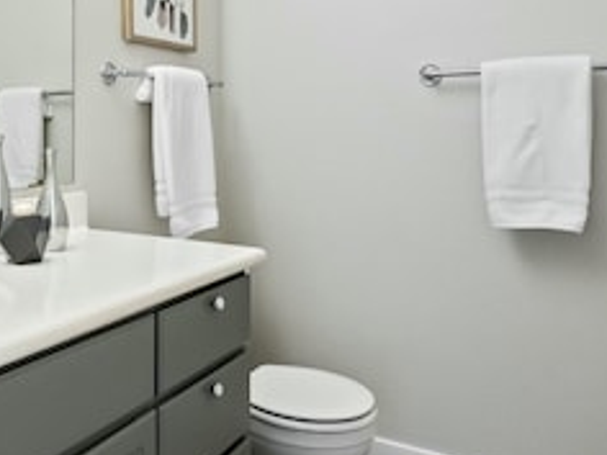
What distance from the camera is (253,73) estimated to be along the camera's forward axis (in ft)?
7.08

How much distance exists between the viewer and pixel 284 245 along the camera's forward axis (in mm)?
2204

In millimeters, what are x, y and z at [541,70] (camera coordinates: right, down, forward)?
(597, -434, 1806)

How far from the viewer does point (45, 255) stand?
1.22 meters

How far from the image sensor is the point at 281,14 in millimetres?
2092

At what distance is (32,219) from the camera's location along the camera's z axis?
3.78ft

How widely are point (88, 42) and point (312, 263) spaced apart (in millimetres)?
1054

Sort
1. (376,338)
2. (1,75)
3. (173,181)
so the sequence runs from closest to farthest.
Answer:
(1,75), (173,181), (376,338)

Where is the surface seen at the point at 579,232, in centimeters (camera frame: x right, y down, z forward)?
(69, -1, 191)

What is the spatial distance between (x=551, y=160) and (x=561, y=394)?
647 millimetres

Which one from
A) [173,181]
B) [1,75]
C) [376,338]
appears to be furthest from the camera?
[376,338]

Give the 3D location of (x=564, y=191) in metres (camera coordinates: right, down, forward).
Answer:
(0.64, -0.12, 1.84)

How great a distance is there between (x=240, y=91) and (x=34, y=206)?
44.3 inches

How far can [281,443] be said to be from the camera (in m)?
1.65

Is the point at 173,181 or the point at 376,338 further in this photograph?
the point at 376,338

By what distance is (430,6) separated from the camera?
76.4 inches

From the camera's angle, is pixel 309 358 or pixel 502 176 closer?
pixel 502 176

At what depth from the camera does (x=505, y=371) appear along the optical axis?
2.05 metres

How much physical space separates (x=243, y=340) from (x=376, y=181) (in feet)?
2.95

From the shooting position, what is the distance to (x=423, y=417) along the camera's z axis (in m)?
2.15

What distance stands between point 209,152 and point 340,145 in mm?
438

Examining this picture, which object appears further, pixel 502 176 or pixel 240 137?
pixel 240 137

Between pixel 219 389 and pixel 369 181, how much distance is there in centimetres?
102
